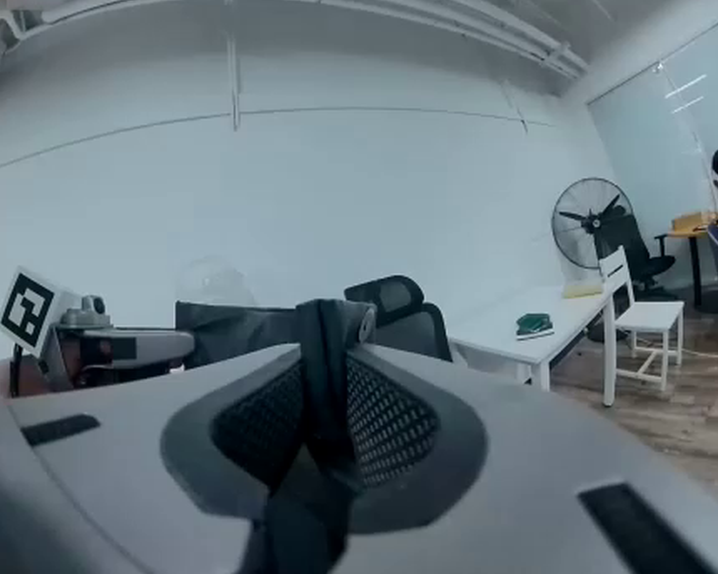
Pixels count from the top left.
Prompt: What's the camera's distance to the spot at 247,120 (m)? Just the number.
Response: 1.087

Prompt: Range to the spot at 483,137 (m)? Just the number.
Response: 1.714

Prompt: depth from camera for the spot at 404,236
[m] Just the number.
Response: 1.435

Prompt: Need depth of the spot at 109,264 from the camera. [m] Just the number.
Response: 0.886

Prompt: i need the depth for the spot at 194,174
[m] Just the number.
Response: 1.010

